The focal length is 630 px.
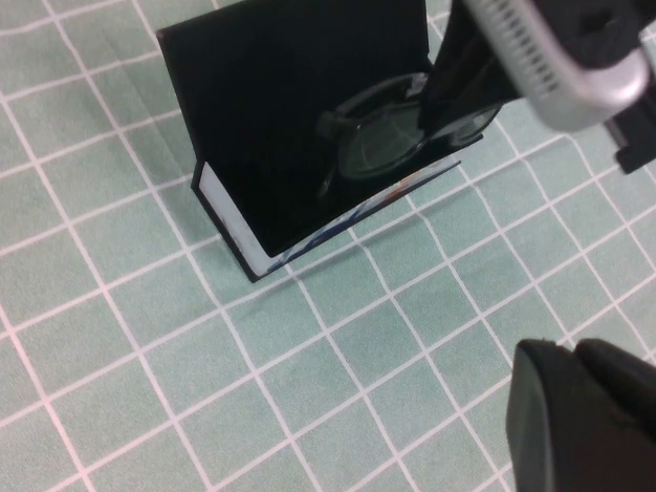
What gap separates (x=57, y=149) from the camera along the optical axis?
34.6 cm

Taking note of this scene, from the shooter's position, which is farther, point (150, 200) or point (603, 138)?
point (603, 138)

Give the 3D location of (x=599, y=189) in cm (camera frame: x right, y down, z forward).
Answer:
(18.4, -3.8, 43.4)

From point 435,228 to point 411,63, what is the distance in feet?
0.326

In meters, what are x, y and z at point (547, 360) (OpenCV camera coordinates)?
(0.035, 0.018, 0.101)

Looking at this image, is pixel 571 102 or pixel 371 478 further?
pixel 371 478

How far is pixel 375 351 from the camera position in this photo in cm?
35.4

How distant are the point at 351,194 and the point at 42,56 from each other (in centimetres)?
19.3

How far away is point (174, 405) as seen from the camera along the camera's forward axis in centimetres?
31.7

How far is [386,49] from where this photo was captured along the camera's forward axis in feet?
1.109

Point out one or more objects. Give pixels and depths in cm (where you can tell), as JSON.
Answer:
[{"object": "glasses", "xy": [381, 133]}, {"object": "case", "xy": [265, 150], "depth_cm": 32.3}]

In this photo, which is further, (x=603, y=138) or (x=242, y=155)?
(x=603, y=138)

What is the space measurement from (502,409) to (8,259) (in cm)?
27.7

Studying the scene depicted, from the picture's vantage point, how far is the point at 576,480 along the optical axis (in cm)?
6.7

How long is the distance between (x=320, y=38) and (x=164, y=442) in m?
0.210

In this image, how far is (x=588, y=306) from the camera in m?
0.401

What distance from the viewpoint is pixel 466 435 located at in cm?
35.2

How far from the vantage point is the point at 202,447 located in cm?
31.4
